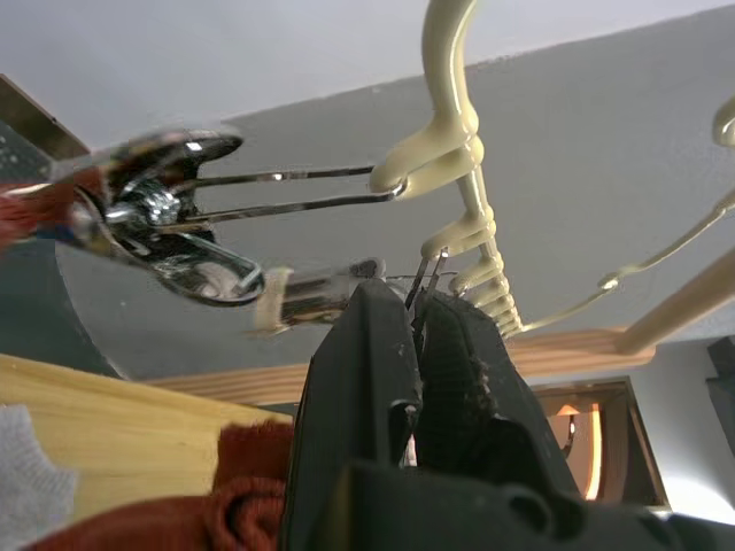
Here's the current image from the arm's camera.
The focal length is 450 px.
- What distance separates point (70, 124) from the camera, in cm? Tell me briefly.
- Looking through the camera, point (70, 124) is about 91.5 cm away.
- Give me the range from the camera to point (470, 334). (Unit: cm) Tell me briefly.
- Point (470, 334) lies at roughly 7.4 cm from the camera.
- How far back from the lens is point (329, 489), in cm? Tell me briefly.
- Measured from the camera, point (329, 489) is 6.2 cm away.
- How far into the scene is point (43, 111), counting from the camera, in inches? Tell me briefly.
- From where the picture was taken, point (43, 111) is about 35.0 in away.
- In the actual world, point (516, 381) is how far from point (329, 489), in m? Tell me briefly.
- The 3D distance between point (516, 381) and point (329, 489) comes to 0.031 m.
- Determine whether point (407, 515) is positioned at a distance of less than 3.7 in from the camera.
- yes
